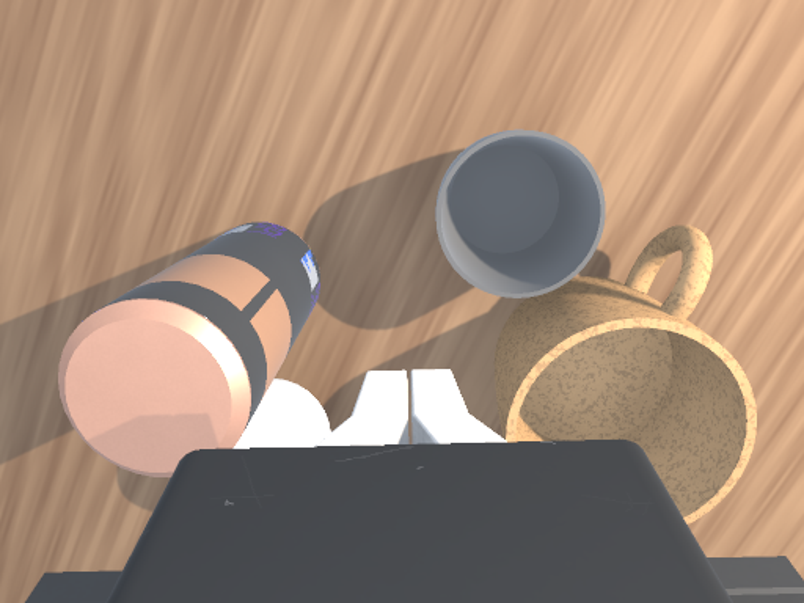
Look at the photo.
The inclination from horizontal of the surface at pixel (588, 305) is 88 degrees.
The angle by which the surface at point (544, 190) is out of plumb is 90 degrees.
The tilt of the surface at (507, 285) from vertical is 2 degrees.
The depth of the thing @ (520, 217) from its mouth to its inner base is 4.8 centimetres.
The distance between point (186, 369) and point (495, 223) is 16.3 centimetres.
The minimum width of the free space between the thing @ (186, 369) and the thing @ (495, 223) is 5.7 centimetres.
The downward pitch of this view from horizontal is 74 degrees.
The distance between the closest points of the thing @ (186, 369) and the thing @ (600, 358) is 8.3 centimetres.
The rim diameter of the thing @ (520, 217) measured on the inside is 5.9 centimetres.
